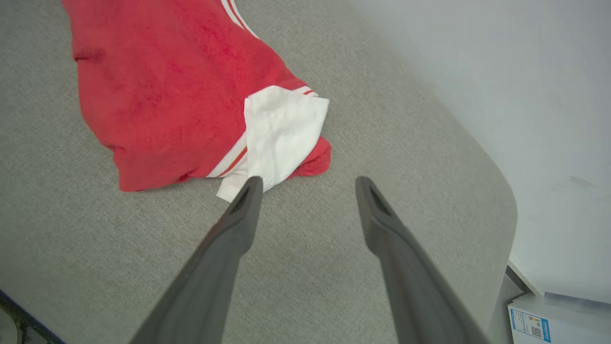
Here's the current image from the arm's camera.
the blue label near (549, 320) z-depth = 67 cm.
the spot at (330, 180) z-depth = 26 cm.
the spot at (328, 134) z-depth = 27 cm.
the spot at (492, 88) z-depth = 44 cm.
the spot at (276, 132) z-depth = 20 cm.
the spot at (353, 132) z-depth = 28 cm.
